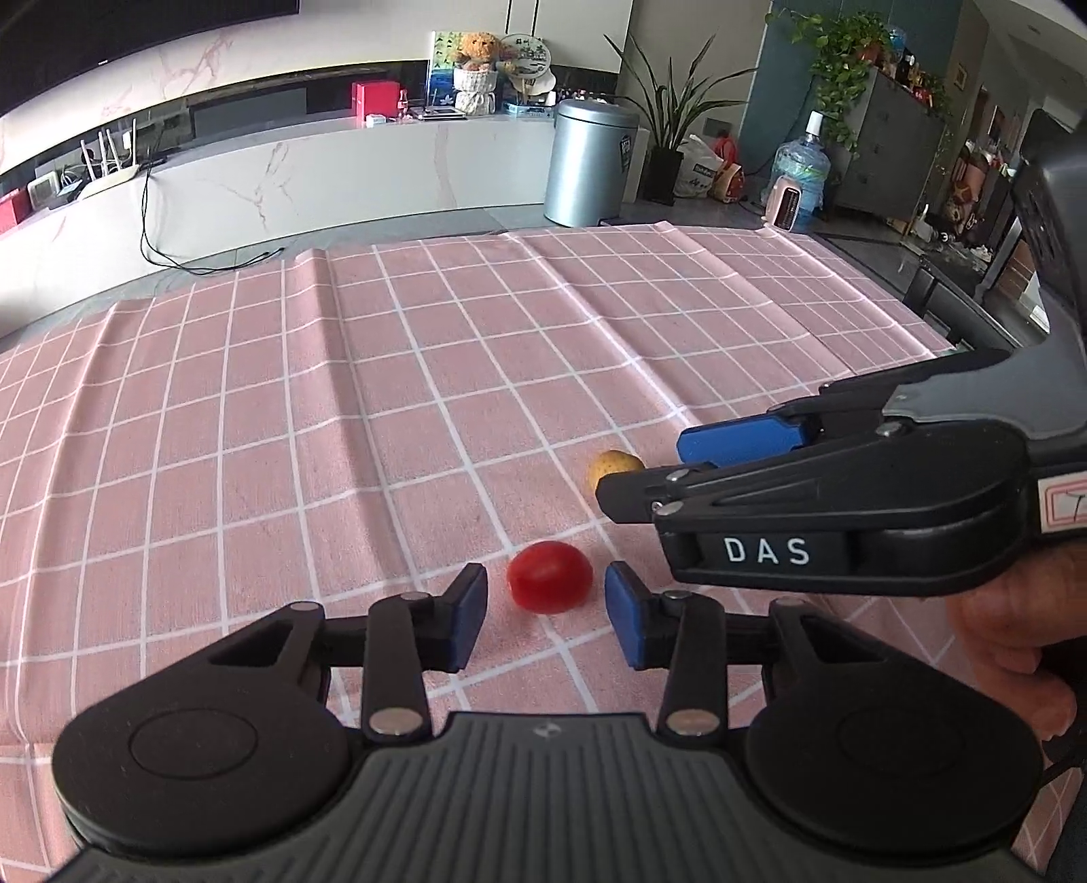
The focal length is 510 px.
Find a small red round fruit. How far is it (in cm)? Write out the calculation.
Location: (549, 577)
Edges: (507, 577), (592, 577)
Apparent size = 592 - 507 = 85 px
Physical size ≈ 3.0 cm
Depth = focal length * physical size / apparent size = 510 * 3.0 / 85 = 18.0 cm
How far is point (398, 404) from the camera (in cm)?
25.1
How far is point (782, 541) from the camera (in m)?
0.097
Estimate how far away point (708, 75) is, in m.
1.689
